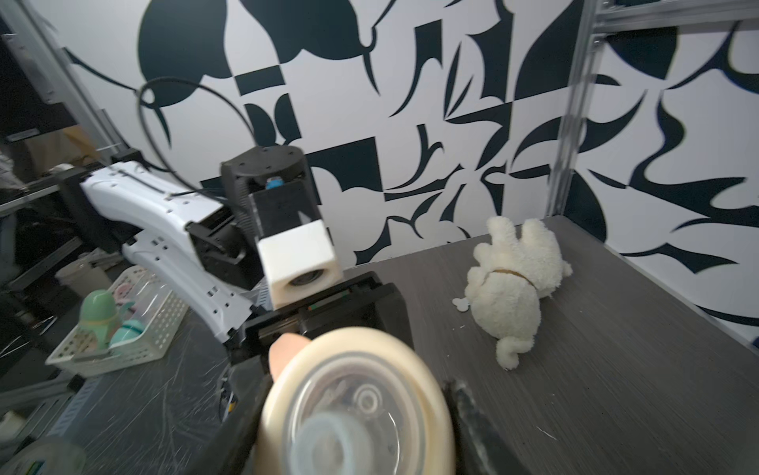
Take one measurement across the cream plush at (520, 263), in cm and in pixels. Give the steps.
Actual span: about 23.4 cm
Edge pixels: (485, 330), (542, 222)
Span in pixels = sqrt((542 - 485)^2 + (330 - 222)^2) = 122 px
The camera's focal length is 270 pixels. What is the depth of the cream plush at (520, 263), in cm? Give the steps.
Distance from the camera = focal length * actual span / span in pixels = 270 * 23.4 / 122 = 51.8 cm
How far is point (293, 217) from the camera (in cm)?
11.9
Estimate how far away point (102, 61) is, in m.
0.502
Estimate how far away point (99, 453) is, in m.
0.461
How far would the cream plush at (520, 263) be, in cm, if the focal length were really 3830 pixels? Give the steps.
Distance from the camera = focal length * actual span / span in pixels = 3830 * 23.4 / 122 = 734.6 cm
